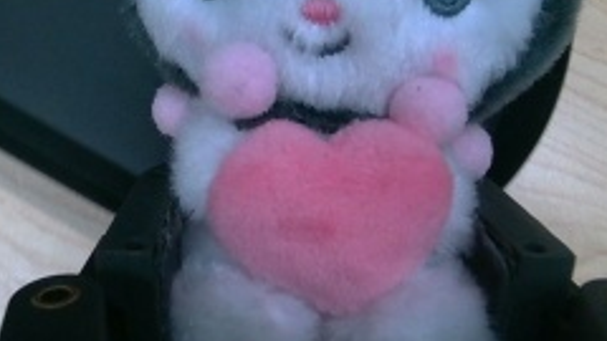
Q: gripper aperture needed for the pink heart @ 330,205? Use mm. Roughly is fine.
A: 25 mm
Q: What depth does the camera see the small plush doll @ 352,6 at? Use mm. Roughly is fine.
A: 60 mm
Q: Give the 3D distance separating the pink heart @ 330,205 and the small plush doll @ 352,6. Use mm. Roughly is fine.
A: 22 mm
